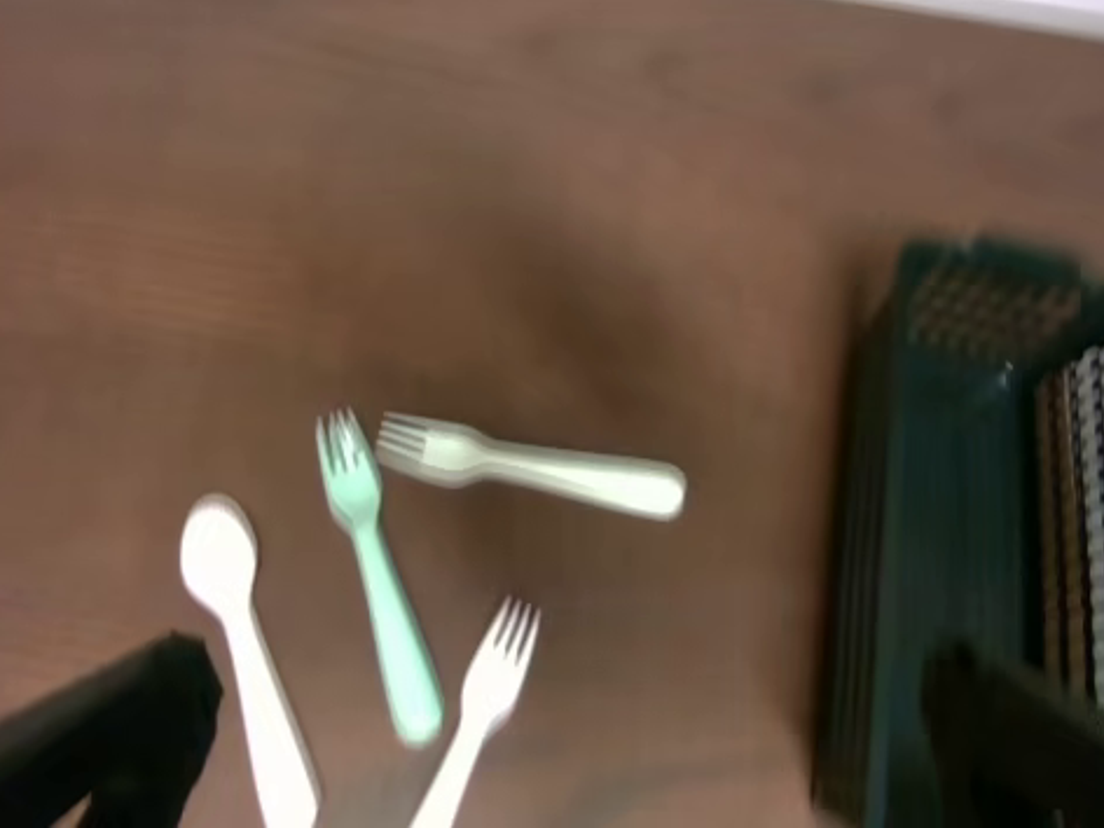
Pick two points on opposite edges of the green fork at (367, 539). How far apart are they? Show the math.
Actual size: about 16.9 cm
Edges: (333, 415), (425, 744)
Size in pixels = sqrt((425 - 333)^2 + (744 - 415)^2) = 342 px
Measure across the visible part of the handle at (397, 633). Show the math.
Actual size: about 10.6 cm
Edges: (370, 525), (425, 742)
Size in pixels = sqrt((425 - 370)^2 + (742 - 525)^2) = 224 px
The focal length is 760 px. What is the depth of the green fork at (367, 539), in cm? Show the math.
Depth = focal length * actual size / size in pixels = 760 * 16.9 / 342 = 37.6 cm
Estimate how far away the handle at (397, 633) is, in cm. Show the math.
Depth = focal length * actual size / size in pixels = 760 * 10.6 / 224 = 36.0 cm
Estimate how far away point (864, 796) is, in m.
0.29
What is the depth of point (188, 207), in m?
0.44
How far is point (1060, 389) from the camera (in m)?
0.41
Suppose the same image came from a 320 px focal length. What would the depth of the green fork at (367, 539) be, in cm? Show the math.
Depth = focal length * actual size / size in pixels = 320 * 16.9 / 342 = 15.8 cm
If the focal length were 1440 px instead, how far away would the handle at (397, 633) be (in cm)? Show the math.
Depth = focal length * actual size / size in pixels = 1440 * 10.6 / 224 = 68.1 cm
